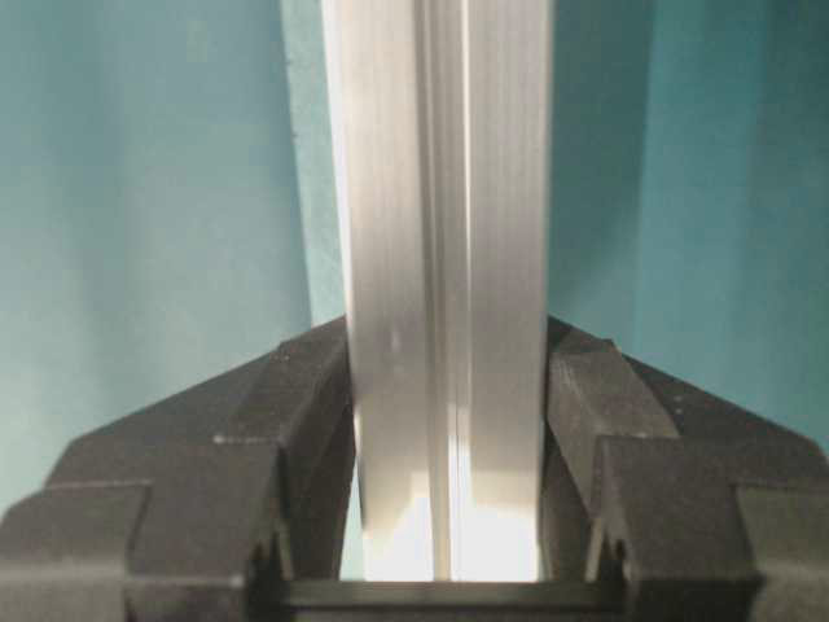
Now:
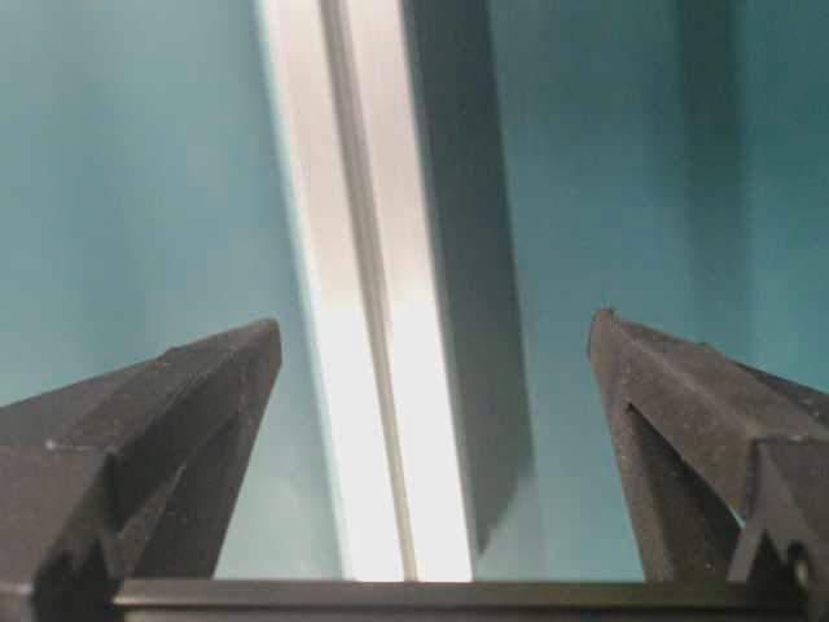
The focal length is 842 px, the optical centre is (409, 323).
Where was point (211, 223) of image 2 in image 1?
[213, 71]
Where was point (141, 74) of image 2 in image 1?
out of view
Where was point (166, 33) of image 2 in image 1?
out of view
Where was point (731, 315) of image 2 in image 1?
[777, 223]
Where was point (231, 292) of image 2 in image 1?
[233, 152]
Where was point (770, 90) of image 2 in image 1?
out of view
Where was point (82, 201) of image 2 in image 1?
[57, 30]
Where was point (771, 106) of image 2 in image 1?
out of view
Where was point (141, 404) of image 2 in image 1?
on the gripper
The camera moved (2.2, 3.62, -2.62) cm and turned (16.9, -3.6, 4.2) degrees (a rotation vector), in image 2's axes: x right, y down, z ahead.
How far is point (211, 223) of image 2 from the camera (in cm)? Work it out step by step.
In image 1: (213, 71)
Lens distortion: small
With the camera's turn undone = (213, 71) rotated by (-16.9, 3.6, -4.2) degrees = (267, 340)
Parallax in y = 340 - 223 = 117 px
Pixels from centre = 340 - 323 = 17 px
Depth = (focal length × move down - pixels from centre × move ahead) / parallax = (842 × 3.62 - 17 × (-2.62)) / 117 = (3048.04 - (-44.54)) / 117 = 3092.58 / 117 = 26.4 cm
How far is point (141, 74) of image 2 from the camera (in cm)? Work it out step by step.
In image 1: out of view, so can't triangulate
Estimated depth ≈ 25.7 cm
